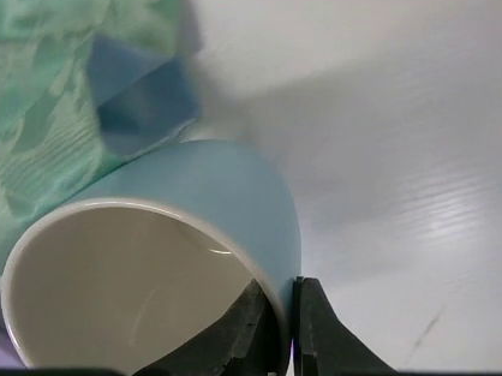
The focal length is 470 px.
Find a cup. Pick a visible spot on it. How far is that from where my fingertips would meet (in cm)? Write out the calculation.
Where the fingertips would meet: pixel (286, 289), depth ~ 14.9 cm
Cup: pixel (132, 267), depth ~ 17.7 cm
Forward = object depth - fingertip depth = 17.7 - 14.9 = 2.8 cm
Right of the fingertips ~ -5.9 cm
Down from the fingertips ~ -0.4 cm
Straight-line distance = sqrt(forward**2 + right**2 + down**2) = sqrt(2.8**2 + (-5.9)**2 + (-0.4)**2) = 6.5 cm
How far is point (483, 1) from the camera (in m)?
0.224
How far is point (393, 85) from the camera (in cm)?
24.0
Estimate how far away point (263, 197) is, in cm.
15.2
